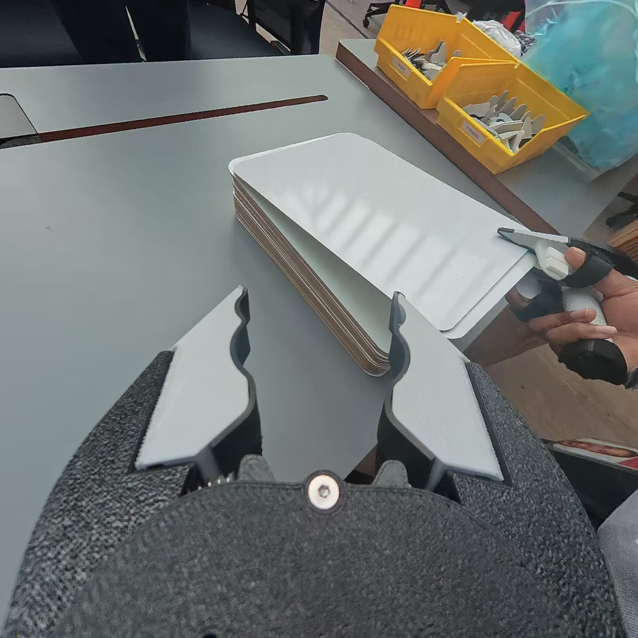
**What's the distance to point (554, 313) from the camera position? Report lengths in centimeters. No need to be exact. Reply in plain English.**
Relative to the camera, point (554, 313) sits at a depth of 29 centimeters.

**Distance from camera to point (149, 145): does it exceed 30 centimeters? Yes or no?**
Yes

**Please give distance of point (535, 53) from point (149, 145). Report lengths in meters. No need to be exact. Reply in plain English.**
Point (149, 145) lies at a distance from point (535, 53) of about 0.88 meters.

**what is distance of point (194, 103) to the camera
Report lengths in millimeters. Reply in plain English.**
Point (194, 103) appears at a camera distance of 484 millimeters.

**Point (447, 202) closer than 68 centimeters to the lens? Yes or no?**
Yes

